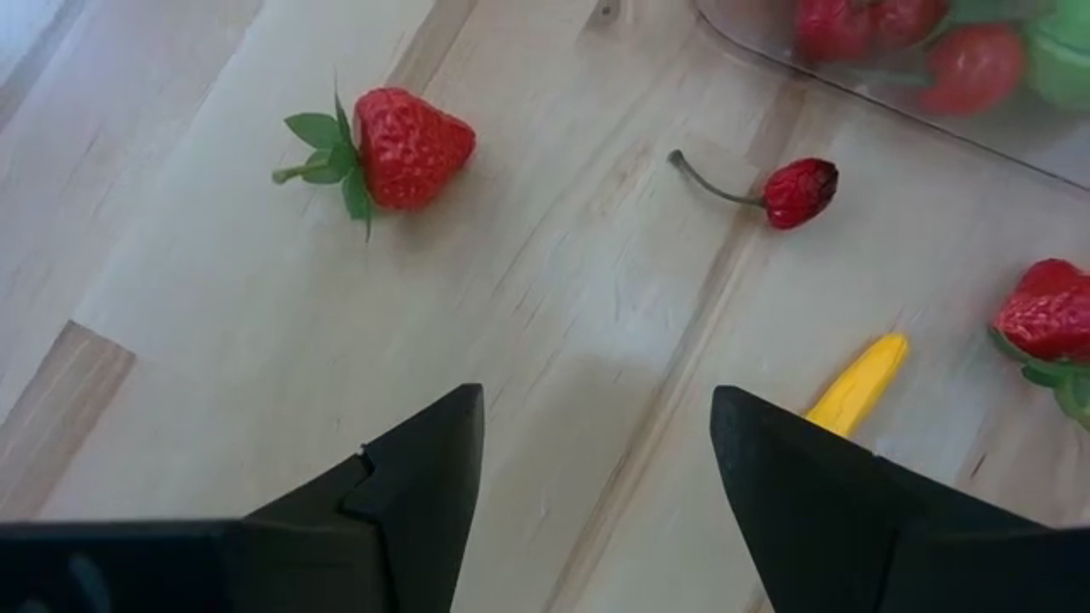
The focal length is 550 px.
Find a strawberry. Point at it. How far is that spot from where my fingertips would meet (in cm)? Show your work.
Where the fingertips would meet: at (600, 408), depth ≈ 11.0 cm
Strawberry: at (418, 142), depth ≈ 14.3 cm
Ahead = object depth - fingertip depth = 14.3 - 11.0 = 3.3 cm
Right of the fingertips ≈ -4.4 cm
Down from the fingertips ≈ -6.3 cm
Total distance = √(ahead² + right² + down²) = √(3.3² + (-4.4)² + (-6.3)²) = 8.4 cm
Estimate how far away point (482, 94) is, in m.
0.171
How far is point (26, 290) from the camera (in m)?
0.159
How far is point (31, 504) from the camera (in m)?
0.157
